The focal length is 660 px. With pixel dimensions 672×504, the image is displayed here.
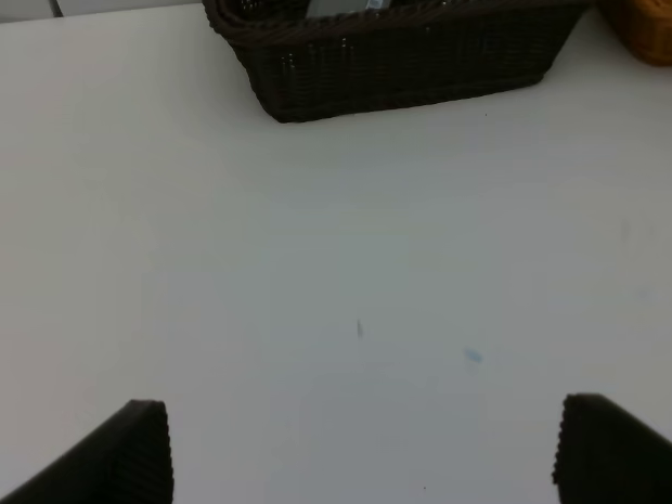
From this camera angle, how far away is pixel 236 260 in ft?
1.565

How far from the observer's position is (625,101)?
1.930 feet

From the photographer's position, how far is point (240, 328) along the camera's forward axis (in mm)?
440

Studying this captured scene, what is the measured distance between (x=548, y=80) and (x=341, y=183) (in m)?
0.232

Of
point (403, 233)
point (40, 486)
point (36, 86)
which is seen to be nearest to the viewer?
point (40, 486)

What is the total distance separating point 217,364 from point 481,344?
17.2 cm

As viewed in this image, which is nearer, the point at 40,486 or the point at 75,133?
the point at 40,486

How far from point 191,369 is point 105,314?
0.076m

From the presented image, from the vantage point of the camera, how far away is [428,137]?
56.0 cm

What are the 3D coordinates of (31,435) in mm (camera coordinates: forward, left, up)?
(394, 180, -108)

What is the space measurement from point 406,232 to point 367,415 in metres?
0.151

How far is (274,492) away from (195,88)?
0.380m

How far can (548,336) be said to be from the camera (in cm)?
43.3

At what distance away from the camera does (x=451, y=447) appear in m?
0.386

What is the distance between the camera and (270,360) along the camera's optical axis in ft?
1.394

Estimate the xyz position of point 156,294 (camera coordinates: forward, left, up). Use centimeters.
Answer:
(45.8, 12.4, -2.9)

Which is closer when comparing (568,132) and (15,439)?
(15,439)

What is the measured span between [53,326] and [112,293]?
0.042 meters

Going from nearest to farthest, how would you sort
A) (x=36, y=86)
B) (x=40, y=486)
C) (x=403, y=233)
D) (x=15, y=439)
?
(x=40, y=486)
(x=15, y=439)
(x=403, y=233)
(x=36, y=86)

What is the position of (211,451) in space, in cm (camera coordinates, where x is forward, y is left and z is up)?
(38.7, 7.3, -11.7)

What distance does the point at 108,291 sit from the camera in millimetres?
461

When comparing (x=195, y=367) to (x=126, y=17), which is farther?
(x=126, y=17)

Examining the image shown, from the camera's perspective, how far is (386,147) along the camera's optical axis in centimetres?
55.3
